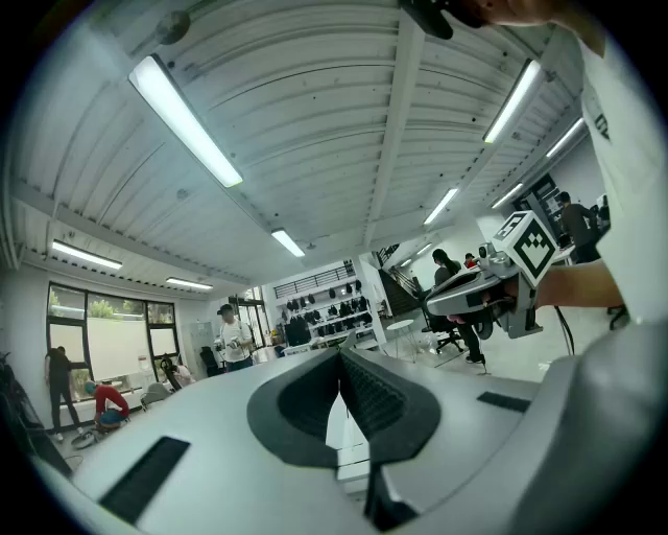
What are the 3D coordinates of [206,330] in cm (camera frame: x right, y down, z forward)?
(-385.5, 184.4, 374.3)

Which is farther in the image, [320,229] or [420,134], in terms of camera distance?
[320,229]

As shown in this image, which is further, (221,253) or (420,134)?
(221,253)

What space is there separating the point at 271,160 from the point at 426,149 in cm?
209.5

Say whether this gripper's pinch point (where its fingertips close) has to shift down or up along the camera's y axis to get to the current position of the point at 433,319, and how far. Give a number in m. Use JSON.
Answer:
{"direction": "down", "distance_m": 0.819}

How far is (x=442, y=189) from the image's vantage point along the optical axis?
2.828m

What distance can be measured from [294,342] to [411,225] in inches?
170.38

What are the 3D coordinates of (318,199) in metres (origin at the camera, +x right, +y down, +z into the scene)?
(-0.263, -1.089, 2.332)

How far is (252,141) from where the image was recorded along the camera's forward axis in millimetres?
1178

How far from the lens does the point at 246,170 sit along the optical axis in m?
1.465

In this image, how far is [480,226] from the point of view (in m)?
3.507

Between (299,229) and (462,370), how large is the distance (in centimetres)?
347.3

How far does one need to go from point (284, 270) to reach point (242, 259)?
1506mm

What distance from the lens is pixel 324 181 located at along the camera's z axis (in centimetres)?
200.6

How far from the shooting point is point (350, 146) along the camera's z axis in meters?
1.571

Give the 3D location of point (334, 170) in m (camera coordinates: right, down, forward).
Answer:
(-0.016, -1.284, 1.872)

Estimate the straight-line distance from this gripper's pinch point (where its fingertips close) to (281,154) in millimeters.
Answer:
1942

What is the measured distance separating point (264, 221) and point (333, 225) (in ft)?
4.617

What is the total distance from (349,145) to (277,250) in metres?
2.682

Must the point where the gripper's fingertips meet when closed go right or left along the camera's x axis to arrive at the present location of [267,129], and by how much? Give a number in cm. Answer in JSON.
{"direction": "left", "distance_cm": 64.2}

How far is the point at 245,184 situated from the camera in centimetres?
163.3

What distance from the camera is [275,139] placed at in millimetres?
1246

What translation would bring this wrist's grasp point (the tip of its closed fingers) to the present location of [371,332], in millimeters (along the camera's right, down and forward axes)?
(946, 1681, 3937)

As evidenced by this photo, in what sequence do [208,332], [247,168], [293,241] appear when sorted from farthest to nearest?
[208,332]
[293,241]
[247,168]

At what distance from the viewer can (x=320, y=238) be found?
3.611 meters

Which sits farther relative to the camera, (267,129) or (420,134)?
(420,134)

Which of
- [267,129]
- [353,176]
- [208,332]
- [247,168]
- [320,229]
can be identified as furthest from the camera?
[208,332]
